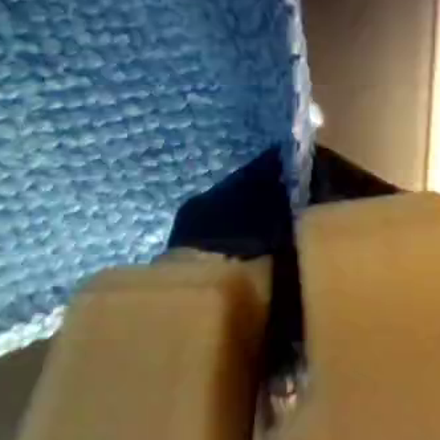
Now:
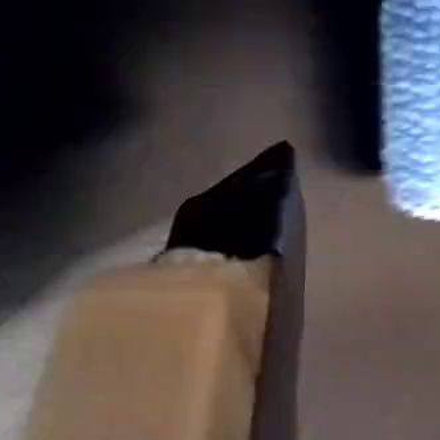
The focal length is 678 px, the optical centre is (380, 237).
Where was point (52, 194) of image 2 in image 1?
out of view
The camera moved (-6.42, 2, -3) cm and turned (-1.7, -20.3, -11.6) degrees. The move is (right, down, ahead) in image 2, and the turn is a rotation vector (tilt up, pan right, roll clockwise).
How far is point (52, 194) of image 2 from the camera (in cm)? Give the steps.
Same point in image 1: out of view, so can't triangulate
Estimated depth ~ 13.7 cm
